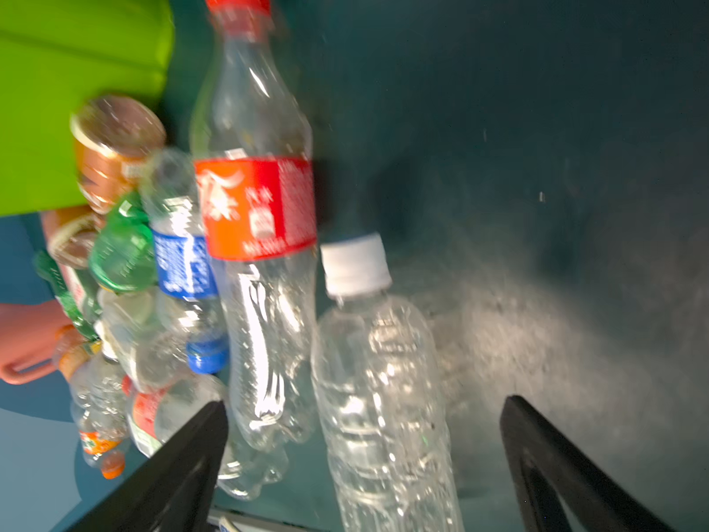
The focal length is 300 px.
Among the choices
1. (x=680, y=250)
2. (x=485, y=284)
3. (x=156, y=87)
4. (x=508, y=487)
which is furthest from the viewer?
(x=156, y=87)

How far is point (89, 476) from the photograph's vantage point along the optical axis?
0.642m

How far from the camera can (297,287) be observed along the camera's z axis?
0.167 metres

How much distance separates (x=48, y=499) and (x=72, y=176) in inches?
27.35

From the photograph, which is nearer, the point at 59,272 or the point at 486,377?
the point at 486,377

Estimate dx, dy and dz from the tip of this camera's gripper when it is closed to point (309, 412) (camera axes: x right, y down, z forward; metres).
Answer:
(-0.027, 0.040, 0.092)

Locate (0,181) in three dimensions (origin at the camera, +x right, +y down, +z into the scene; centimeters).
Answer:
(-28.6, -6.4, 23.7)

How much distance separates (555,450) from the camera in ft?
0.234

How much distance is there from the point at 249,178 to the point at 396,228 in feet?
0.259

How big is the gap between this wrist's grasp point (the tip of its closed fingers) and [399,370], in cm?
4.3

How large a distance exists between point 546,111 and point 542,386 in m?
0.114

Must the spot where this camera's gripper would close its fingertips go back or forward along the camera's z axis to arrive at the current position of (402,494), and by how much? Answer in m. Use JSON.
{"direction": "forward", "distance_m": 0.043}

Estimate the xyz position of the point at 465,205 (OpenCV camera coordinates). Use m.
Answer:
(0.053, -0.028, 0.140)

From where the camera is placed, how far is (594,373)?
0.131m

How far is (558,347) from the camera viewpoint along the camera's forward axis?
0.445 ft

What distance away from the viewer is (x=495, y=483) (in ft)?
0.561

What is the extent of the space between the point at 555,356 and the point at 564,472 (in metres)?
0.083

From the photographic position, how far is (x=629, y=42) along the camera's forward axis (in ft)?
0.319

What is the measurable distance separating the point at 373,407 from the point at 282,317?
6.6 centimetres

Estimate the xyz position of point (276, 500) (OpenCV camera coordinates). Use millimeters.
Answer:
(-76, 211, 307)

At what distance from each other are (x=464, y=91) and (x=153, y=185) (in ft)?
0.604

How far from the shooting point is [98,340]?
1.455 feet

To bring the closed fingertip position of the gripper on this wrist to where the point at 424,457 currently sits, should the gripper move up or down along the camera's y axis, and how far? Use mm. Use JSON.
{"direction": "down", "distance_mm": 36}

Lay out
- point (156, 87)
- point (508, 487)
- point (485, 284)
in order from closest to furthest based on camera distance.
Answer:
point (485, 284) < point (508, 487) < point (156, 87)

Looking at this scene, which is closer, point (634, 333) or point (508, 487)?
point (634, 333)

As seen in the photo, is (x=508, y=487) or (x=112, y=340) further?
(x=112, y=340)

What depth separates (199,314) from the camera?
211mm
